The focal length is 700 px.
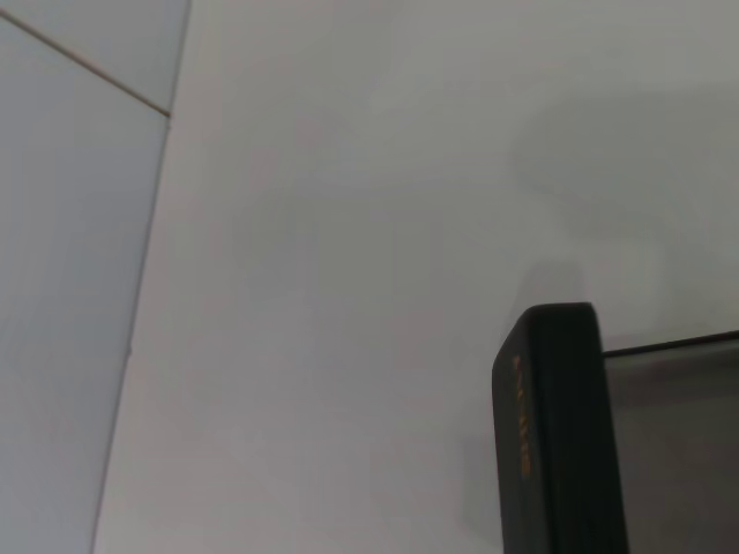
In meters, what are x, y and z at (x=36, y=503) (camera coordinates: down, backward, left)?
(0.101, -0.321, 0.147)

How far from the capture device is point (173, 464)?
0.34 m

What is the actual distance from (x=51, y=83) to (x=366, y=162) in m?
0.16

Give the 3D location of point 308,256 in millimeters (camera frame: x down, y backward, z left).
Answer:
(-11, -327, 25)

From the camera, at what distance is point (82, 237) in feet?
1.17

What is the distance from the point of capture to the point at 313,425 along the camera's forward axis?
11.53 inches

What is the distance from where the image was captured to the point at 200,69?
414 millimetres

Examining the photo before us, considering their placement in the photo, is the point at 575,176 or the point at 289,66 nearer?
the point at 575,176

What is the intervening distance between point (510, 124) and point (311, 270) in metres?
0.11

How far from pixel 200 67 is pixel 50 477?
0.24 metres

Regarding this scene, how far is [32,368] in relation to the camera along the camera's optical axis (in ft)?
1.07

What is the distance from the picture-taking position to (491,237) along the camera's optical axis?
276 millimetres

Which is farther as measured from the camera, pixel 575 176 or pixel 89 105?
pixel 89 105

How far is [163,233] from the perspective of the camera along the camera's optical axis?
388 millimetres

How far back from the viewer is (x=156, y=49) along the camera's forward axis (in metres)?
0.41

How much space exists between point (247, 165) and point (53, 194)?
95 mm

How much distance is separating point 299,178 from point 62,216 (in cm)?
11.8

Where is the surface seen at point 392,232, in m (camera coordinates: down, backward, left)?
(-0.021, -0.305, -0.013)

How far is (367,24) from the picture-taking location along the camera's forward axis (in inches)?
13.59

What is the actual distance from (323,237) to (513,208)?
92 millimetres
